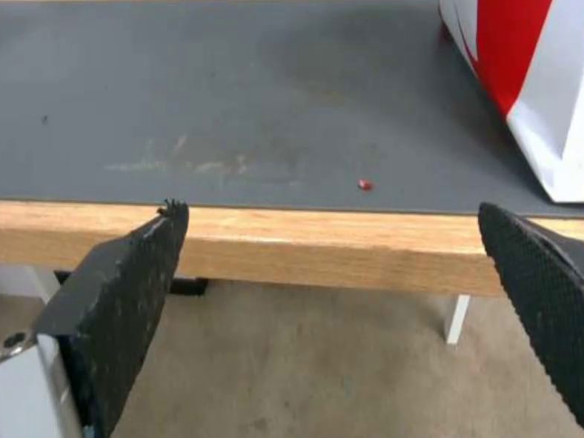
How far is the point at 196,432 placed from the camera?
0.98 metres

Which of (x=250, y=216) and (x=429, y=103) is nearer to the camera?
(x=250, y=216)

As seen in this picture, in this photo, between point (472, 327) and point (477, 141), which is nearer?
point (477, 141)

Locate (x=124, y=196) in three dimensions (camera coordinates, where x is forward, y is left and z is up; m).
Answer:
(0.234, 0.106, 0.011)

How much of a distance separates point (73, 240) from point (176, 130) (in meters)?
0.09

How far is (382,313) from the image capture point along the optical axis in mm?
1162

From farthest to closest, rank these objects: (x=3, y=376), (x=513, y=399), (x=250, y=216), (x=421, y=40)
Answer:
(x=513, y=399) → (x=421, y=40) → (x=250, y=216) → (x=3, y=376)

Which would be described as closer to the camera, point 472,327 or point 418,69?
point 418,69

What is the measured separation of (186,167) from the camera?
0.25m

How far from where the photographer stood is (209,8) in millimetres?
504

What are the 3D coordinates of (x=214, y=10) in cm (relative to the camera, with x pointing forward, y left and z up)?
(49.7, 10.6, 21.5)

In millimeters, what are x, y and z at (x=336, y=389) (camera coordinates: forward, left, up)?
(1011, -126, -359)

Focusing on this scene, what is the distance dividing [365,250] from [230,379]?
93.9cm

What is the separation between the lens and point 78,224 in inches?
8.93

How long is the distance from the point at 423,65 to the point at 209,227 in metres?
0.24

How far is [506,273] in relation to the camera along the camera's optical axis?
0.11 metres

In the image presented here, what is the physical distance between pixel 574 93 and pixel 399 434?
88.0cm

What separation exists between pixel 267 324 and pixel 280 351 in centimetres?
9.2

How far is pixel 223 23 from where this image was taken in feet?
1.49

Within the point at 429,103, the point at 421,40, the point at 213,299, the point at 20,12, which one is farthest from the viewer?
the point at 213,299

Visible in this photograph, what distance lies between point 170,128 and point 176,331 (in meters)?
0.99

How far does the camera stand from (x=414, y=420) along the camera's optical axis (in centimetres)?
93.7

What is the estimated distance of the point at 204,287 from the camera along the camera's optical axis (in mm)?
1279
